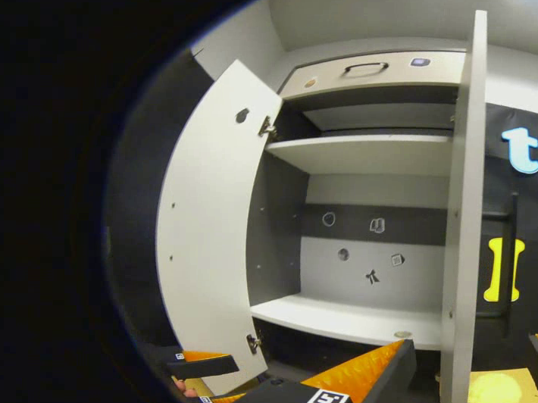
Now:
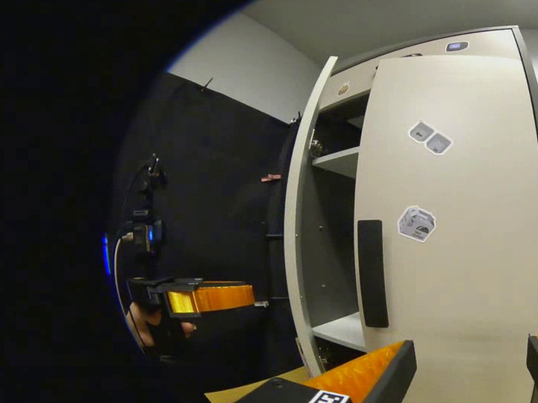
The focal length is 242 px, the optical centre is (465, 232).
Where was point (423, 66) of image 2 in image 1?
[389, 76]
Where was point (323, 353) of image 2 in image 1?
[259, 334]
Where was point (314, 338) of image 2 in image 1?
[253, 319]
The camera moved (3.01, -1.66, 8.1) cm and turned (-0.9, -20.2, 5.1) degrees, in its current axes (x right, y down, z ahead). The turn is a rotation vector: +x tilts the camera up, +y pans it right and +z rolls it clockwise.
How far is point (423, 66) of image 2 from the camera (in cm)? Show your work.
Same point in image 1: (389, 76)
Lens distortion: too large to triangulate
Depth by eye: about 34.7 cm
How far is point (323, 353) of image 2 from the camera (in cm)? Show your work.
Same point in image 1: (259, 334)
Lens distortion: too large to triangulate
Depth by eye: about 44.3 cm
